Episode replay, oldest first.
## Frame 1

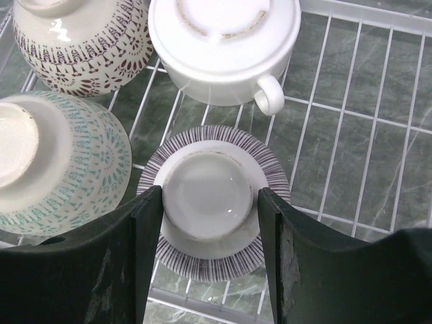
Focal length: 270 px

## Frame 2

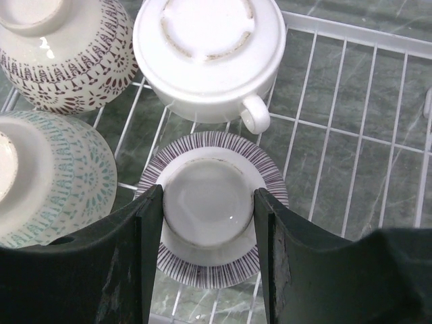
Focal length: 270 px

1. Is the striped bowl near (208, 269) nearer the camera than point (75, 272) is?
No
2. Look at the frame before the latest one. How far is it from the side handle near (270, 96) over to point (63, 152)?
Approx. 0.136 m
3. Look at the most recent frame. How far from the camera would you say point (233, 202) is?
Approx. 0.143 m
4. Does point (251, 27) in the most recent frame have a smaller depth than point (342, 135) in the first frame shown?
Yes
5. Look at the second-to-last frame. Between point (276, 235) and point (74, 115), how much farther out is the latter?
Approx. 0.071 m
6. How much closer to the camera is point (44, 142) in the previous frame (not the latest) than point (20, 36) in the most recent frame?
0.024 m
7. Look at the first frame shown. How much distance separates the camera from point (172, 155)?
Approx. 0.165 m
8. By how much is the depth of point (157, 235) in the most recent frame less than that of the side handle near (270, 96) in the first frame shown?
0.050 m
